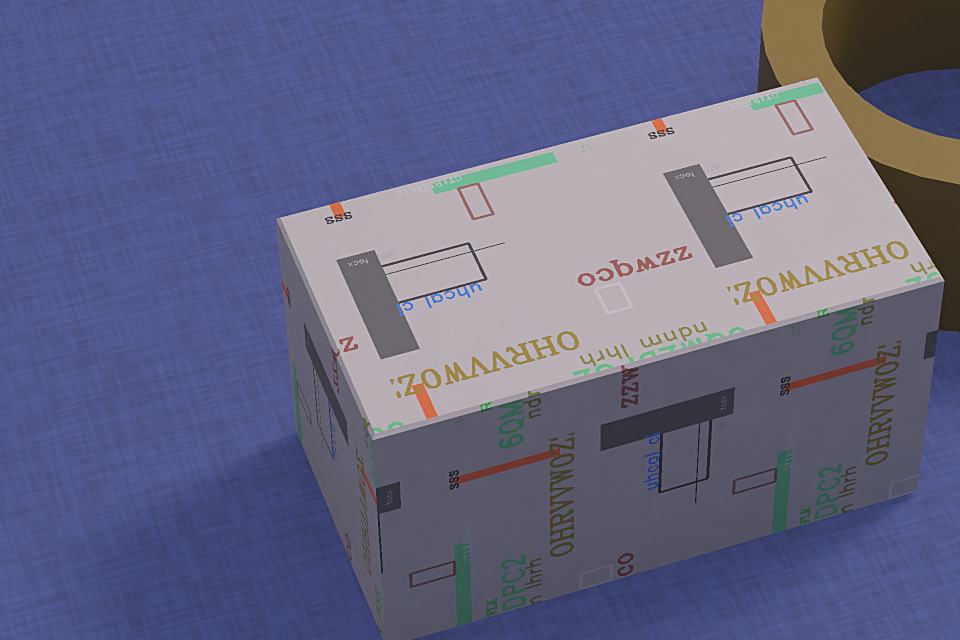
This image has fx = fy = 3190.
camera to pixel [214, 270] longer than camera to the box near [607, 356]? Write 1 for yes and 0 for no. 1
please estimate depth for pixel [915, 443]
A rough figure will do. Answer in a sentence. The photo places pixel [915, 443] at a depth of 27 inches.
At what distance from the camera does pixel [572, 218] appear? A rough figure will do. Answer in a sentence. Along the camera's viewing axis, pixel [572, 218] is 26 inches out.
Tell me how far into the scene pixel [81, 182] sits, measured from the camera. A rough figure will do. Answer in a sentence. The photo places pixel [81, 182] at a depth of 31 inches.
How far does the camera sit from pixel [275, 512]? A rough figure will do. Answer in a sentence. The range from the camera to pixel [275, 512] is 28 inches.
